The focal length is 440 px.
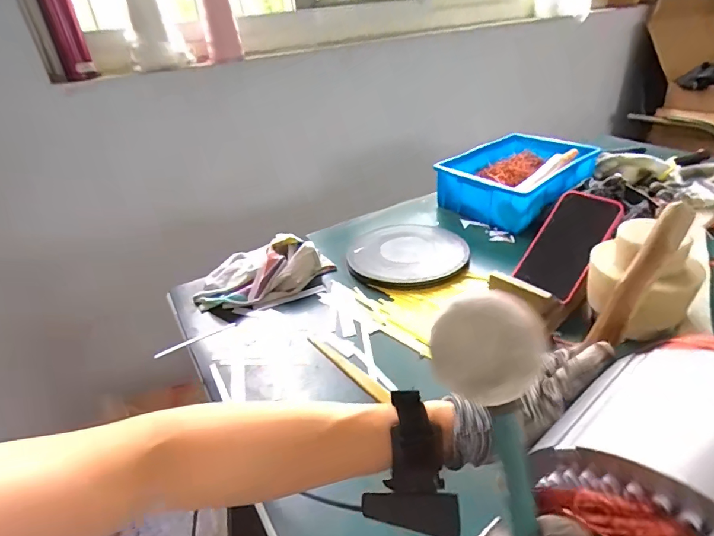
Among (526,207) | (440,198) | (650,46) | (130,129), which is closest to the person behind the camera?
(526,207)

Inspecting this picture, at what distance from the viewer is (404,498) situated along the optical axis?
31.7 centimetres

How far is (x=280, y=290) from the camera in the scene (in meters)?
0.634

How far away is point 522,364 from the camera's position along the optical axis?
16.8 cm

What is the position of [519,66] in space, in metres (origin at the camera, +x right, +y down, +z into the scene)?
(0.572, -0.710, 1.531)

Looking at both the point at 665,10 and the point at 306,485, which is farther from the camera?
the point at 665,10

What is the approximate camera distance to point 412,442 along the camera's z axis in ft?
1.058

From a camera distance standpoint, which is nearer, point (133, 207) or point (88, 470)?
point (88, 470)

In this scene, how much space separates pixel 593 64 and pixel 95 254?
1840mm

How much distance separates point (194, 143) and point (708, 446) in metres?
1.117

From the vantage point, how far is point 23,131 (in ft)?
3.169

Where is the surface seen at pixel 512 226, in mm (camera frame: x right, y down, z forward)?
(264, -70, 740)

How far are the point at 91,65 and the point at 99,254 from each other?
769mm

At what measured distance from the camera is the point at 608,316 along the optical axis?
314mm

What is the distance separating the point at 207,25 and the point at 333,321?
62.3 centimetres

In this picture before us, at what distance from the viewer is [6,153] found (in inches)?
41.69

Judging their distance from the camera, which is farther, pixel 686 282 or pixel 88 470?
pixel 686 282

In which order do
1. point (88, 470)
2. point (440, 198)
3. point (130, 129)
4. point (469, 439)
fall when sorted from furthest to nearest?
point (130, 129), point (440, 198), point (469, 439), point (88, 470)

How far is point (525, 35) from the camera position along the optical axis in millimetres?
1442

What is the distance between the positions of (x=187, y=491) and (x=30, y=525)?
8.1 centimetres

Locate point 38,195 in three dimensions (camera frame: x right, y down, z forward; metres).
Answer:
(-0.866, -0.196, 1.186)

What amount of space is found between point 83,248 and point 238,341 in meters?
1.081

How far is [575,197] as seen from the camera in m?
0.612
